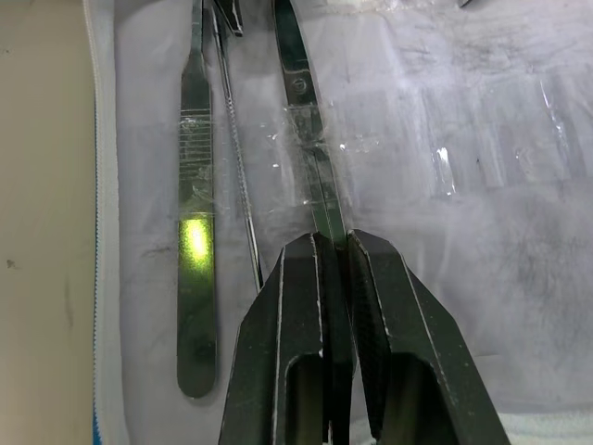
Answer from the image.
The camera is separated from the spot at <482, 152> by 11.4 centimeters.
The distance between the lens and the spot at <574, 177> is 11.2 centimeters.
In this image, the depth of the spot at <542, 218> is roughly 10.9 centimeters.
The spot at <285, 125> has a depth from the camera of 11.2 centimeters.
